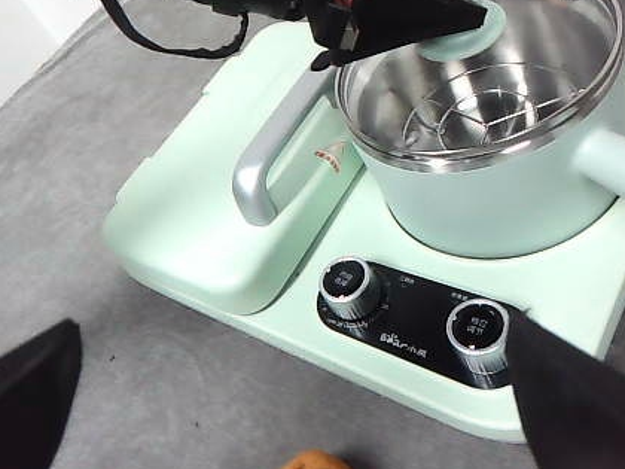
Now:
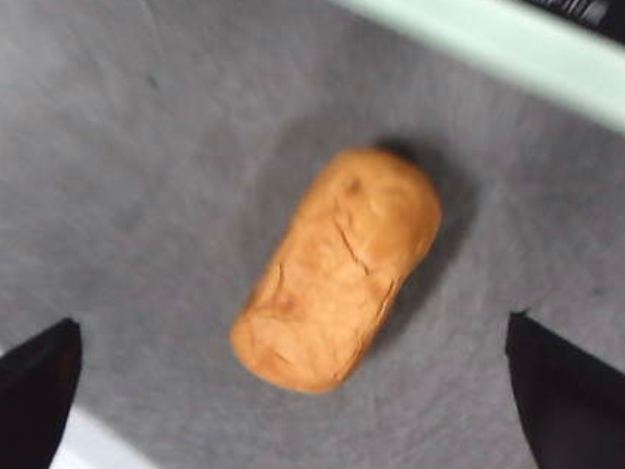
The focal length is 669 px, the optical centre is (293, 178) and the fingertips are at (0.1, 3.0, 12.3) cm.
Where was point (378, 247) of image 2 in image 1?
out of view
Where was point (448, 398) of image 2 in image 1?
out of view
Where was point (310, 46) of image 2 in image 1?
[295, 396]
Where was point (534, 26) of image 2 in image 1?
[394, 363]
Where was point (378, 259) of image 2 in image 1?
out of view
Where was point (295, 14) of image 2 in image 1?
[288, 375]
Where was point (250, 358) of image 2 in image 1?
out of view
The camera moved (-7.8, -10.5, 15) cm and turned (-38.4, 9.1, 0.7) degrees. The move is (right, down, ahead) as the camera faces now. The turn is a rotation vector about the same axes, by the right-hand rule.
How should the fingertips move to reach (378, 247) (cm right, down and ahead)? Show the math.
Match in image 1: out of view, so can't triangulate
Estimated depth: about 22.1 cm
Right of the camera = (x - centre x) * depth / focal length = (378 - 293) * 22.1 / 669 = 2.8 cm
Down from the camera = (y - centre y) * depth / focal length = (247 - 178) * 22.1 / 669 = 2.3 cm
From the fingertips = (right, down, depth) - fingertips = (2.8, 2.3, 22.1) - (0.1, 3.0, 12.3) = (2.7, -0.7, 9.8) cm
If I closed now, would that point be between the fingertips? no
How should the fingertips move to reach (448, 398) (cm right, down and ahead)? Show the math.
Match in image 1: out of view, so can't triangulate
Estimated depth: about 25.5 cm
Right of the camera = (x - centre x) * depth / focal length = (448 - 293) * 25.5 / 669 = 5.9 cm
Down from the camera = (y - centre y) * depth / focal length = (398 - 178) * 25.5 / 669 = 8.4 cm
From the fingertips = (right, down, depth) - fingertips = (5.9, 8.4, 25.5) - (0.1, 3.0, 12.3) = (5.8, 5.4, 13.2) cm
If I closed now, would that point be between the fingertips? no
